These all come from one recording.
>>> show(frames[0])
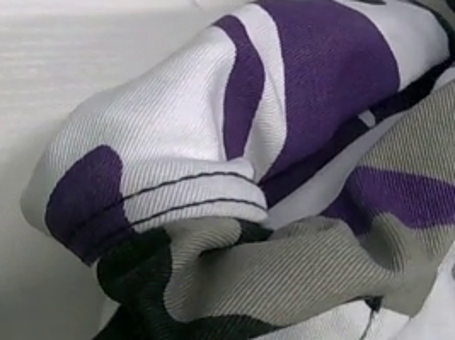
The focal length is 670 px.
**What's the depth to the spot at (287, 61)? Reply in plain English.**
The distance from the camera to the spot at (287, 61) comes out to 5.5 inches.

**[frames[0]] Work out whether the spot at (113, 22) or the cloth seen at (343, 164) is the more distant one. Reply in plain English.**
Out of the spot at (113, 22) and the cloth seen at (343, 164), the one further from the camera is the spot at (113, 22).

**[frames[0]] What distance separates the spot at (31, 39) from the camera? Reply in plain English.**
From the lens, the spot at (31, 39) is about 7.8 inches away.

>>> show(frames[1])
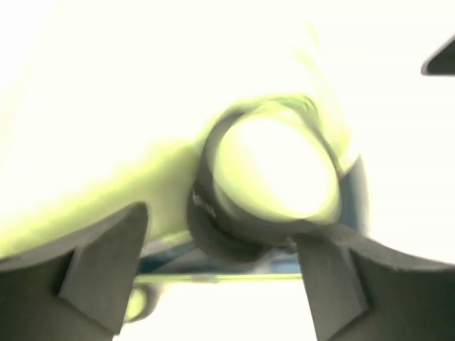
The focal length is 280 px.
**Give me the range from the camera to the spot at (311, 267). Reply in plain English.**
The distance from the camera to the spot at (311, 267) is 4.6 inches.

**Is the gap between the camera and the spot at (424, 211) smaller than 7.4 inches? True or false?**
false

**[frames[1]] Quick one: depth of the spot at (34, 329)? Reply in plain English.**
The spot at (34, 329) is at a depth of 2.7 inches.

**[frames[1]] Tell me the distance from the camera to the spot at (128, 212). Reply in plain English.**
The distance between the lens and the spot at (128, 212) is 4.9 inches.

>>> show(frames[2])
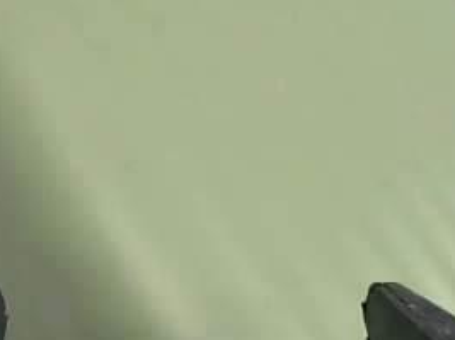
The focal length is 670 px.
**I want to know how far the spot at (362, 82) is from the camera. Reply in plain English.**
The range from the camera to the spot at (362, 82) is 12.4 inches.

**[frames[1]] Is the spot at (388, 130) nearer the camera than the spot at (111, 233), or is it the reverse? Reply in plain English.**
From the camera's viewpoint, the closer of the spot at (388, 130) and the spot at (111, 233) is the spot at (111, 233).

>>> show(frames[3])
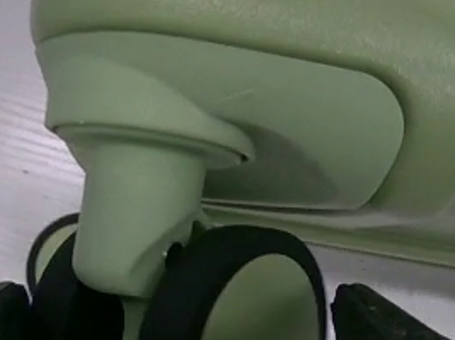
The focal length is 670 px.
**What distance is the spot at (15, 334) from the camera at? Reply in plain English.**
The z-distance from the camera to the spot at (15, 334) is 5.3 inches.

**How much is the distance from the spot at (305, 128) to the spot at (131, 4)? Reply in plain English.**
The direct distance between the spot at (305, 128) and the spot at (131, 4) works out to 1.5 inches.

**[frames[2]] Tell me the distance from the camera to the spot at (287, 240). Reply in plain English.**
From the lens, the spot at (287, 240) is about 9.2 inches away.

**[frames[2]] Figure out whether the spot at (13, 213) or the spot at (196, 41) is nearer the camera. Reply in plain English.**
Weighing the spot at (196, 41) against the spot at (13, 213) for camera distance, the nearer is the spot at (13, 213).

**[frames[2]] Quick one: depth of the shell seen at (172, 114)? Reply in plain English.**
The shell seen at (172, 114) has a depth from the camera of 9.2 inches.

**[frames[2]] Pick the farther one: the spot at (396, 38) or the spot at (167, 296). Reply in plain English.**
Seen from the camera, of the spot at (396, 38) and the spot at (167, 296) the further one is the spot at (396, 38).

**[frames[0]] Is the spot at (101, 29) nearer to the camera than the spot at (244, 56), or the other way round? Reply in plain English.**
Out of the spot at (244, 56) and the spot at (101, 29), closest to the camera is the spot at (244, 56).

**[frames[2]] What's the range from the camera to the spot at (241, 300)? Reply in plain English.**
The spot at (241, 300) is at a depth of 8.1 inches.

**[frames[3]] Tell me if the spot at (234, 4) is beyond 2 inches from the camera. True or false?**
true

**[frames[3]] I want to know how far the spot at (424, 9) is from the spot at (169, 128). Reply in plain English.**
The segment joining the spot at (424, 9) and the spot at (169, 128) has a length of 2.0 inches.

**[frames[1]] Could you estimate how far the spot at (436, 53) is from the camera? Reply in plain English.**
The camera sees the spot at (436, 53) at a depth of 10.2 inches.

